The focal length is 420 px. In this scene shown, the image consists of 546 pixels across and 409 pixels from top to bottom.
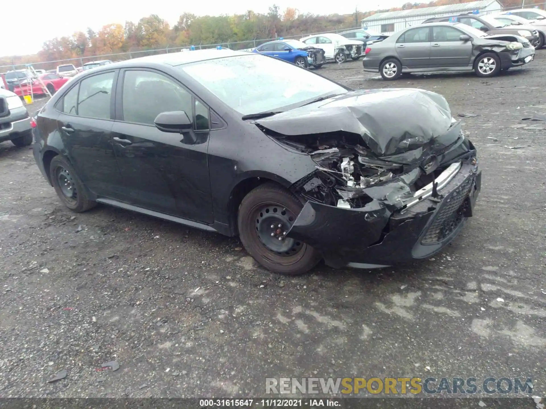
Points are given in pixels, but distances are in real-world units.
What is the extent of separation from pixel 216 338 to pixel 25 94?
22568 millimetres

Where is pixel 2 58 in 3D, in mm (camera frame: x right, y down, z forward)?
(-34291, -18506, 52719)

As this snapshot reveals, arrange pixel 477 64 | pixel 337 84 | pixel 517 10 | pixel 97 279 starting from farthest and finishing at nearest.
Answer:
pixel 517 10 → pixel 477 64 → pixel 337 84 → pixel 97 279

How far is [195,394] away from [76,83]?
3852 millimetres

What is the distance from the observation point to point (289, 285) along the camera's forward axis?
3.30 meters

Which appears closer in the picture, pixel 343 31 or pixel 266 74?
pixel 266 74

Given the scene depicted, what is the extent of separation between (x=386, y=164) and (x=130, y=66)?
271 centimetres

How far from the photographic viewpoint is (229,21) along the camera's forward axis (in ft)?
175

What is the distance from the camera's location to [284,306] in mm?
3059

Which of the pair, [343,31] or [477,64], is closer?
[477,64]

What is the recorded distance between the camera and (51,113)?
4.91 m

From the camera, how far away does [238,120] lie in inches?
132

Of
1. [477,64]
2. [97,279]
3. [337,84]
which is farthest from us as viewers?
[477,64]

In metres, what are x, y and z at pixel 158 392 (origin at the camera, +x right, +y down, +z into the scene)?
(-0.67, 1.11, 2.44)

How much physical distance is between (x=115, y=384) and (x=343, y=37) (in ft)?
76.2

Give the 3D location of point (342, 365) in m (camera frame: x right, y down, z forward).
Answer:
(0.41, 0.96, 2.48)

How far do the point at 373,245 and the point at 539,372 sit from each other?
3.78ft

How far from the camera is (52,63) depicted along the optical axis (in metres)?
28.0

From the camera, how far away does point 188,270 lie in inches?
145

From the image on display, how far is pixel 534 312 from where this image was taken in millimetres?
2719

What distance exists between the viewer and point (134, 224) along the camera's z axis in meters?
4.82

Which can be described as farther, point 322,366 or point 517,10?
point 517,10

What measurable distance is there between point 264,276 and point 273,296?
1.02ft
